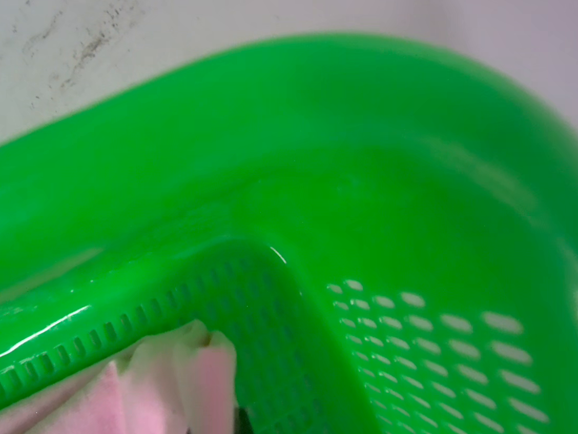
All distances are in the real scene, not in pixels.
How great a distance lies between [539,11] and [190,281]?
0.649ft

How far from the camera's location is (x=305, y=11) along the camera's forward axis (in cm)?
15.2

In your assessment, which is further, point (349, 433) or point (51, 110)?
point (349, 433)

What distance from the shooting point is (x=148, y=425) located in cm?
11.9

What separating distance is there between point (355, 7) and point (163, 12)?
0.081 m

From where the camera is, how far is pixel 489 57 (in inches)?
7.21

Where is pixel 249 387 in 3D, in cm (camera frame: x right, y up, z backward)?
(-1.7, -6.6, -14.5)

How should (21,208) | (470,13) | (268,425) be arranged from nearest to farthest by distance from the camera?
(21,208), (268,425), (470,13)

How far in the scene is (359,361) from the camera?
0.149 metres

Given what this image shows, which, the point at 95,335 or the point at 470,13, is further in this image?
the point at 470,13

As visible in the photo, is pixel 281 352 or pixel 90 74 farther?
pixel 281 352

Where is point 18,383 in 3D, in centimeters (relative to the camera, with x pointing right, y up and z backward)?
(-10.3, -6.0, -11.7)

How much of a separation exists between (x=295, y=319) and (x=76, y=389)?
90 millimetres

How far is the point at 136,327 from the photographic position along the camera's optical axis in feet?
0.427

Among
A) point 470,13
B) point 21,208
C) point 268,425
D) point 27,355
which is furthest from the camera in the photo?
point 470,13

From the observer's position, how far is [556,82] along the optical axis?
196 mm

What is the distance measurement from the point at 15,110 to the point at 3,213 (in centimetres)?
10.1

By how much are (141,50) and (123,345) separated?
0.109m

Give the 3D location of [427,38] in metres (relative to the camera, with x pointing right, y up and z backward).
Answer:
(0.059, 0.074, -0.172)

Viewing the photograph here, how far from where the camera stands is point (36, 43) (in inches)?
4.62

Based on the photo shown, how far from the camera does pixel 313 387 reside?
157 mm

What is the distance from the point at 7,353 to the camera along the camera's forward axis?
0.378ft

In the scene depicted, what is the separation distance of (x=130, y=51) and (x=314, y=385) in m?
0.150
